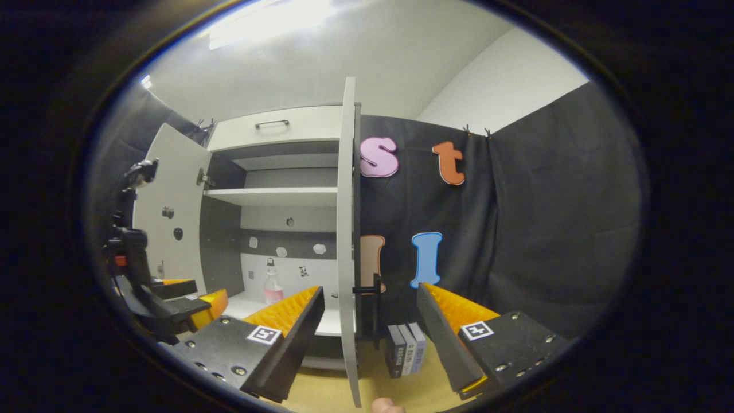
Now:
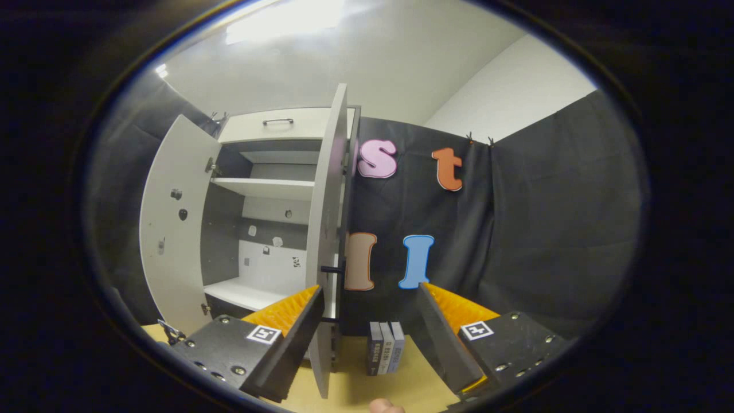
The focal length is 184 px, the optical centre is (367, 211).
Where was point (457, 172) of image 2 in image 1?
[458, 166]
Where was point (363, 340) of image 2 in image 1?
[382, 343]
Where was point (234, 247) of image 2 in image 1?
[236, 261]
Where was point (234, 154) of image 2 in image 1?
[226, 162]
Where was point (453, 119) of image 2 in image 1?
[447, 112]
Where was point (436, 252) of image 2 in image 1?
[444, 248]
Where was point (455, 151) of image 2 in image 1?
[454, 144]
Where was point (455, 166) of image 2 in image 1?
[456, 160]
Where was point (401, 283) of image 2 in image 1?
[413, 283]
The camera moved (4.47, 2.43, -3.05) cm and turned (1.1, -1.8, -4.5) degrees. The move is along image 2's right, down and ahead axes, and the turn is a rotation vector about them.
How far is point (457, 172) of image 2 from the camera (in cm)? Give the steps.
Match in image 1: (458, 166)
Lens distortion: too large to triangulate
Estimated depth ≈ 84.8 cm
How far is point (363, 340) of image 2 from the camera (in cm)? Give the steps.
Match in image 1: (382, 343)
Lens distortion: too large to triangulate
Estimated depth ≈ 66.0 cm
